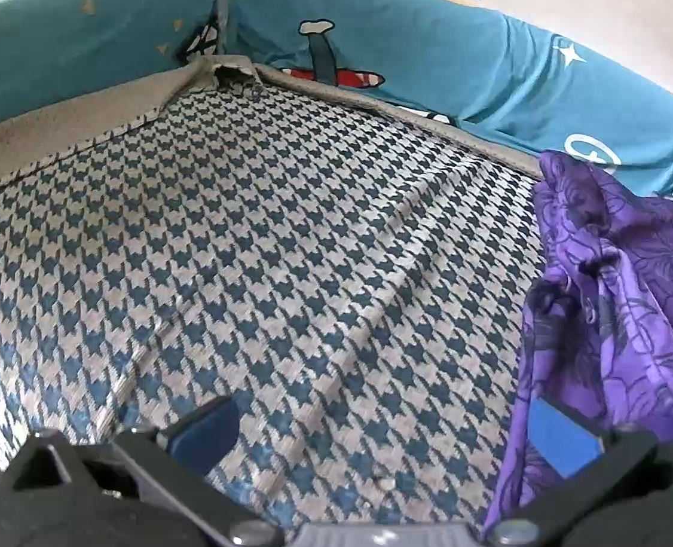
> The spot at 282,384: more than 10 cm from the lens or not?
Yes
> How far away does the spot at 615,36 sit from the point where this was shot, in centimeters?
It's about 48.0 cm away.
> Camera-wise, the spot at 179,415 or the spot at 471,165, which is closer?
The spot at 179,415 is closer.
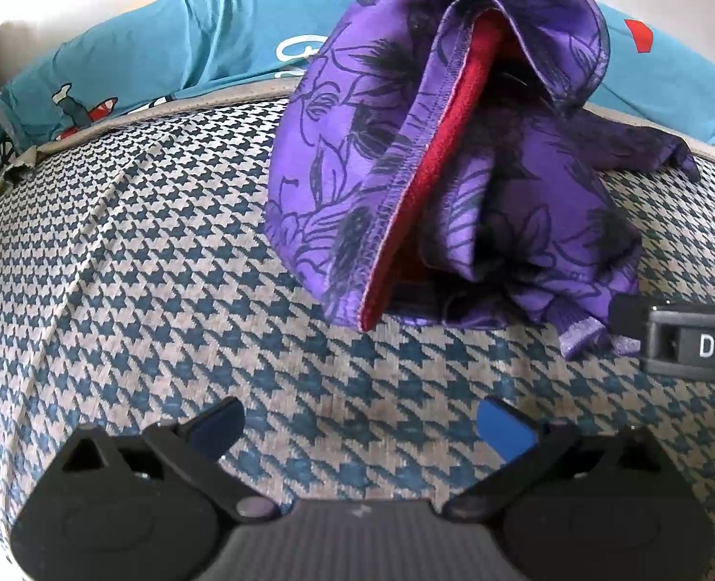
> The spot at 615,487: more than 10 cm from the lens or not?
No
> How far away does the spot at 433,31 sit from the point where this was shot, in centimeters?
It's about 16.0 cm away.
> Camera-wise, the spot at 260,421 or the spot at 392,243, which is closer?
The spot at 392,243 is closer.
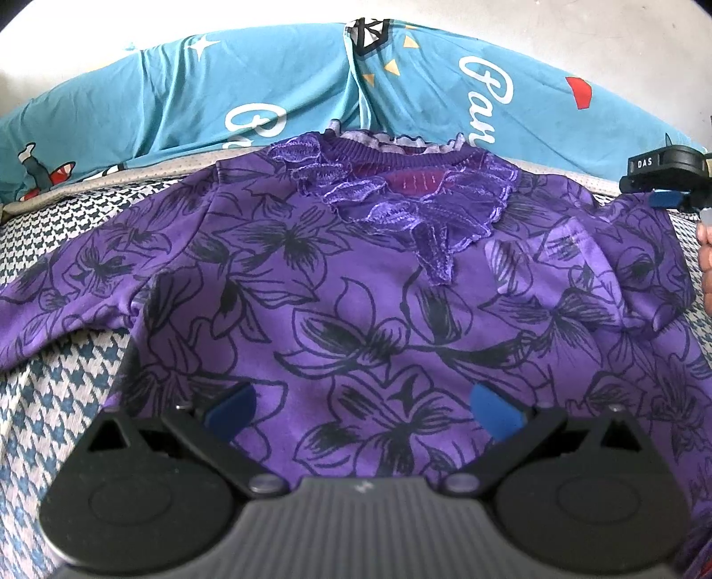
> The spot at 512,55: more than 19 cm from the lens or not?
Yes
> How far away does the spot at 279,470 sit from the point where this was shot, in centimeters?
It's about 14.2 cm away.
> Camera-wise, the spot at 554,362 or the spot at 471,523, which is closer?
The spot at 471,523 is closer.
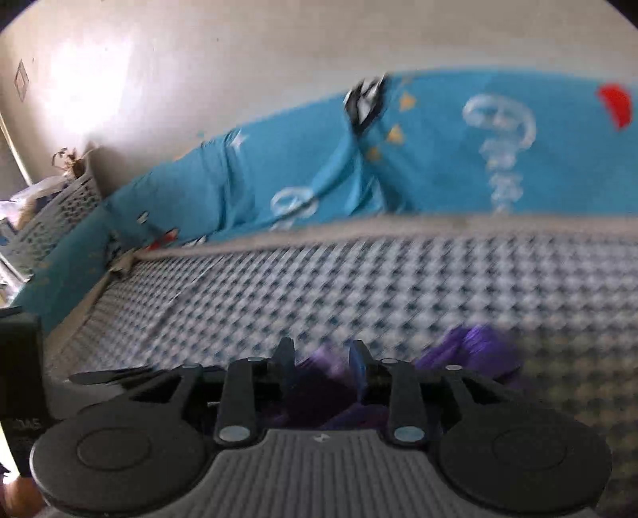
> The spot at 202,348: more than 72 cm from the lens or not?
No
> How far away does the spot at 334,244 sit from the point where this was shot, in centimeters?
It's about 38.4 cm away.
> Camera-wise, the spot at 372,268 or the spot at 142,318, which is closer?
The spot at 372,268 is closer.
